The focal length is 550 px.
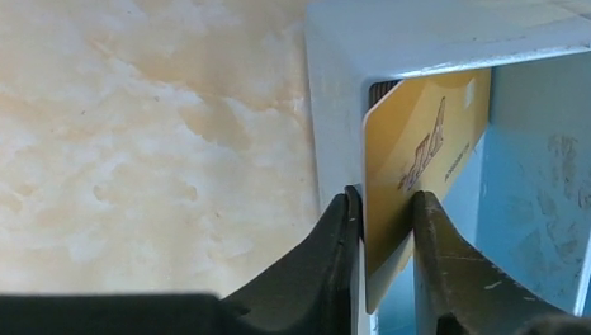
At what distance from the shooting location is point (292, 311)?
7.5 cm

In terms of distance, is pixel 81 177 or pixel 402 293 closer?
pixel 81 177

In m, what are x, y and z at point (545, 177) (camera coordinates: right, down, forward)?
(0.086, 0.004, 0.177)

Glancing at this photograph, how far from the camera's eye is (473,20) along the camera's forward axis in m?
0.15

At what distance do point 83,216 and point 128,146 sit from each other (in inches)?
1.31

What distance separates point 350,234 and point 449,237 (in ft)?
0.07

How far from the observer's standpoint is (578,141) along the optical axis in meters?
0.15

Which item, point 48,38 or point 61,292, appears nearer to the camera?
point 48,38

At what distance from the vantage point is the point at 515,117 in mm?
190

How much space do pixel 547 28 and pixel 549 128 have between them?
46 millimetres

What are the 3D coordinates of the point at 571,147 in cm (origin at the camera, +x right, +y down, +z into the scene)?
(8.6, -0.6, 16.0)

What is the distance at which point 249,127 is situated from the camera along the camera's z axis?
0.21 meters

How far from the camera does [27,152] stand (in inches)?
7.96

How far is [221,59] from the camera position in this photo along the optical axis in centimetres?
19.6

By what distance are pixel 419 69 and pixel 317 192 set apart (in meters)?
0.12

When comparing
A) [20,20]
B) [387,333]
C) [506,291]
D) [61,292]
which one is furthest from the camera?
[387,333]

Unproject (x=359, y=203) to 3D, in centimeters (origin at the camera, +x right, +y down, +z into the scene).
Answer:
(1.6, 0.9, 13.5)

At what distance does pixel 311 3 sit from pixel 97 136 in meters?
0.09

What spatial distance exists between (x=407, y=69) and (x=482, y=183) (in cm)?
12.5

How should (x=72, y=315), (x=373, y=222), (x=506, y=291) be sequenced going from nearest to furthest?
(x=72, y=315) → (x=506, y=291) → (x=373, y=222)

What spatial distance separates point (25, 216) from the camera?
0.21m

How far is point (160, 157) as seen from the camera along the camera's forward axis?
0.21m

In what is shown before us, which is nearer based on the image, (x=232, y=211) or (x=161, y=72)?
(x=161, y=72)
